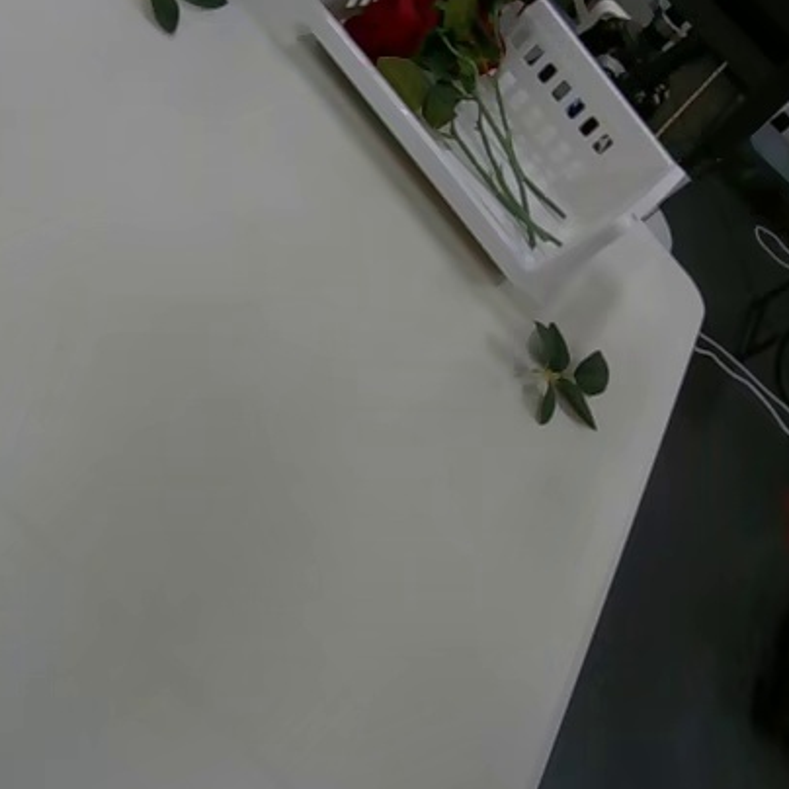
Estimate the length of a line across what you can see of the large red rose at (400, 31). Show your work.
Actual size ≈ 6.2 cm
Edges: (374, 0), (417, 51)
Apparent size = √((417 − 374)² + (51 − 0)²) = 67 px
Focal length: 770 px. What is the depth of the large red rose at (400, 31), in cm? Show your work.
Distance = focal length × actual size ÷ apparent size = 770 × 6.2 ÷ 67 = 71.3 cm
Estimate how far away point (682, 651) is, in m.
1.997
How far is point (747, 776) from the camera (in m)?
1.918
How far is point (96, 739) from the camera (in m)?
0.358
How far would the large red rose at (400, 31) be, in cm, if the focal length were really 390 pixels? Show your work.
Distance = focal length × actual size ÷ apparent size = 390 × 6.2 ÷ 67 = 36.1 cm
